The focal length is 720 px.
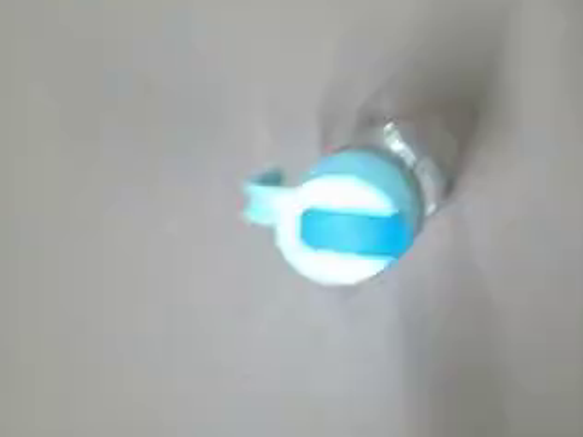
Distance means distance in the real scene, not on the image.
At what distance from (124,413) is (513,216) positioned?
1.220 feet

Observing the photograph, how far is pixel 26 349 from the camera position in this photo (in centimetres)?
64.2

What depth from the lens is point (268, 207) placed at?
398 mm

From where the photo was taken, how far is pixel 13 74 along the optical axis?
592mm

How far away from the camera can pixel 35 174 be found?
605 millimetres

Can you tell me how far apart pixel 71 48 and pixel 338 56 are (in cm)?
21.2

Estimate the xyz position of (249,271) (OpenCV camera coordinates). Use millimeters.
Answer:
(-32, 43, 572)

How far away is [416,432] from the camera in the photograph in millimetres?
562

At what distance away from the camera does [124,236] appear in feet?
1.953

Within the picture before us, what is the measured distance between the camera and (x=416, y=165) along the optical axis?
521 millimetres

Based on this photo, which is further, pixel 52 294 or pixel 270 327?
pixel 52 294

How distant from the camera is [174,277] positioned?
591 millimetres

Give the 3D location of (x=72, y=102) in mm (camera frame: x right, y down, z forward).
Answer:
(-172, -91, 583)

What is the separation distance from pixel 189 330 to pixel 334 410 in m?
0.137

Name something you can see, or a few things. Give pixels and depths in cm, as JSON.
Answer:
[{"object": "seasoning bottle", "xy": [356, 207], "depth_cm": 33.9}]

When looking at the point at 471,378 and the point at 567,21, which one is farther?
the point at 471,378

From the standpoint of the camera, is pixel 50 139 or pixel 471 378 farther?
pixel 50 139

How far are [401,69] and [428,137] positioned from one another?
5.2cm
